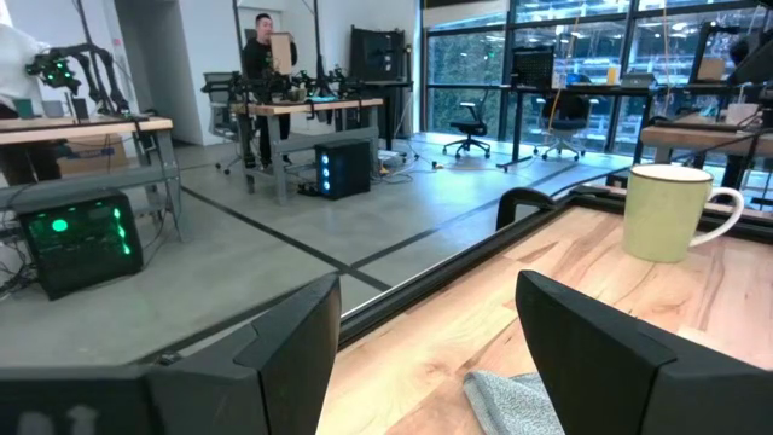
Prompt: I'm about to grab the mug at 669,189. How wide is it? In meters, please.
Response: ~0.146 m

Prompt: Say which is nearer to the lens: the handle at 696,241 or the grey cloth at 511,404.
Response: the grey cloth

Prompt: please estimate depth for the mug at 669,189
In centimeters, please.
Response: ~49.6 cm

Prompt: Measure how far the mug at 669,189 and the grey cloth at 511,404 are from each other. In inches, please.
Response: ~15.2 in

